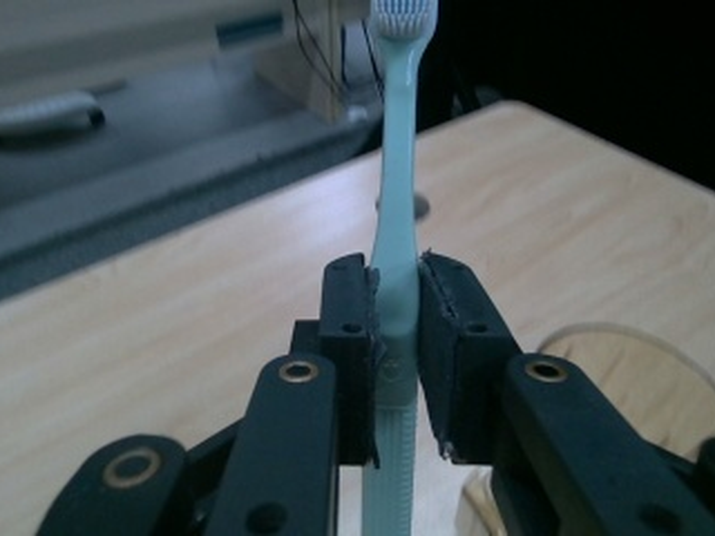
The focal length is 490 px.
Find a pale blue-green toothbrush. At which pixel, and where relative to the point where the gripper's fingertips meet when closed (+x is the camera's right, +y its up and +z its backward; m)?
(396,190), offset (0.001, 0.023, 0.015)

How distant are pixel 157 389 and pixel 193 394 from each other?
0.079 feet

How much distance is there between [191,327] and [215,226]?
0.11 m

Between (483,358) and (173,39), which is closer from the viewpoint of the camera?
(483,358)

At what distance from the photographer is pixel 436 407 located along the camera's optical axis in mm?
88

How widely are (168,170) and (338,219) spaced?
133.1 centimetres

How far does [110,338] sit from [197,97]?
1.87 m

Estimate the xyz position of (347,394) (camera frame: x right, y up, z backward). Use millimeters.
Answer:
(-2, -21, -80)

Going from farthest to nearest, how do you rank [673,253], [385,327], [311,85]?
[311,85]
[673,253]
[385,327]

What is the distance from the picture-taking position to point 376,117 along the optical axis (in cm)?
185.1

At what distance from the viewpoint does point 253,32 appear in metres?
1.46

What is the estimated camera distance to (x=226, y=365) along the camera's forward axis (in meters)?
0.32

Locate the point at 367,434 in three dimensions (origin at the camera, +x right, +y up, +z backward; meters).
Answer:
(0.002, -0.028, -0.082)

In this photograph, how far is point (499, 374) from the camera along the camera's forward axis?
79 millimetres

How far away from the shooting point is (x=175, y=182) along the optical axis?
153.6 centimetres

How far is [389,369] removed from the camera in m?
0.10

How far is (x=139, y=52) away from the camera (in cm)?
130.5

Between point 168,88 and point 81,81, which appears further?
point 168,88
